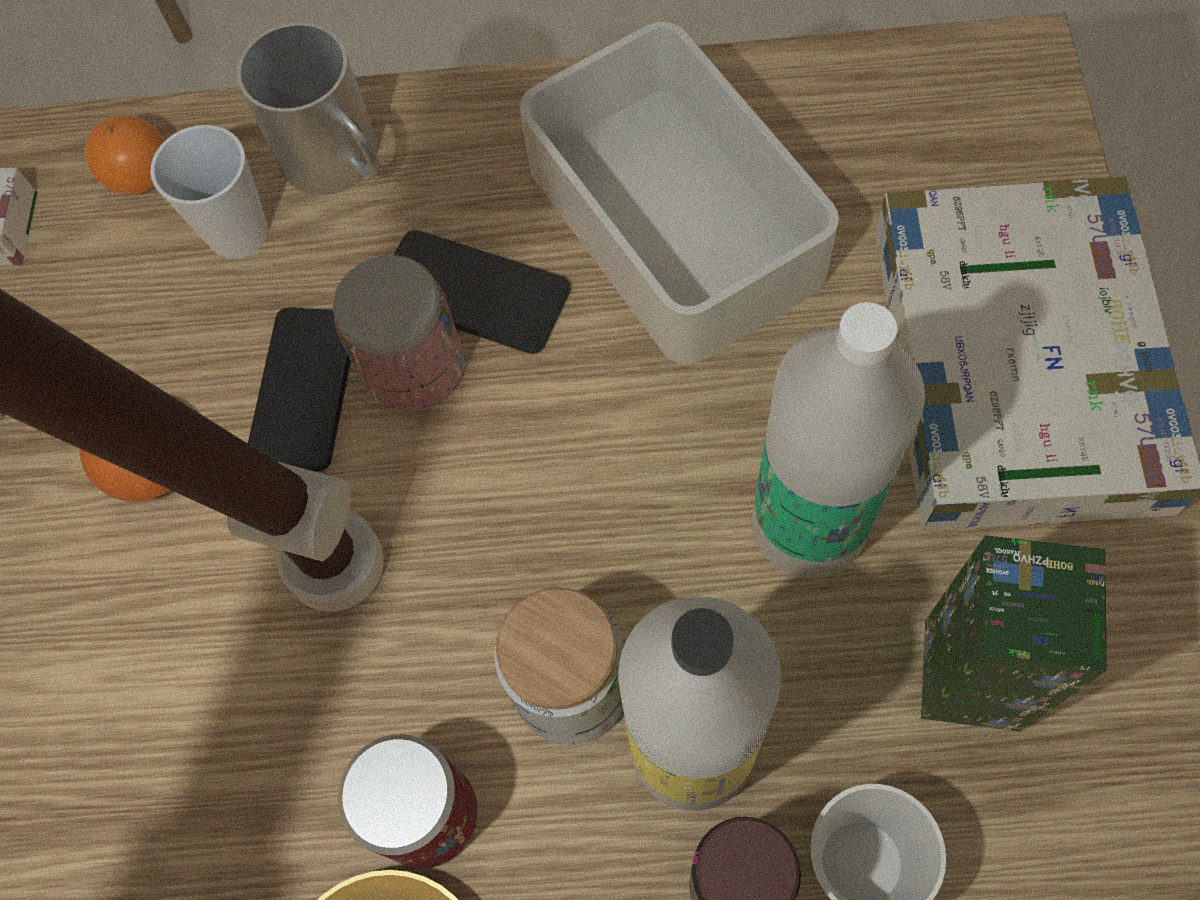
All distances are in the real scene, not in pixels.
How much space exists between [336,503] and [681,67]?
495 millimetres

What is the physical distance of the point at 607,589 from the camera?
93.7 centimetres

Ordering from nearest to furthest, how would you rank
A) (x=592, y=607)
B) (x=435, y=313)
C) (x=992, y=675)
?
(x=992, y=675) → (x=592, y=607) → (x=435, y=313)

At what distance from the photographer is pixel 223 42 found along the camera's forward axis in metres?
1.979

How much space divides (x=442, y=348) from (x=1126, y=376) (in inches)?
20.07

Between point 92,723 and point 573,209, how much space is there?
543mm

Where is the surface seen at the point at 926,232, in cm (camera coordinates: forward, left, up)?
(97.6, -25.6, 17.1)

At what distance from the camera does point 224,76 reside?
1.952 m

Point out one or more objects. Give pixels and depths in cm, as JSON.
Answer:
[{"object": "mug", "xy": [316, 128], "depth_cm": 101.0}, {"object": "can", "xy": [407, 802], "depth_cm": 77.6}]

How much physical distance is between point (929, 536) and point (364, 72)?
134.5cm

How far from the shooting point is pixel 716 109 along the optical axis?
3.431ft

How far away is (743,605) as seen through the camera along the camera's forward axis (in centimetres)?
92.7

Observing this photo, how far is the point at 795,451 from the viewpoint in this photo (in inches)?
29.21

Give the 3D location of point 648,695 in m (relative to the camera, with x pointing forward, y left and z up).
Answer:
(0.648, -0.025, -0.128)

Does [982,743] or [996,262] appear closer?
[982,743]

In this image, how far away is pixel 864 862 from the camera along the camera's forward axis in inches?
33.39

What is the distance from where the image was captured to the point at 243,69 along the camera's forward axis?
1.010 m
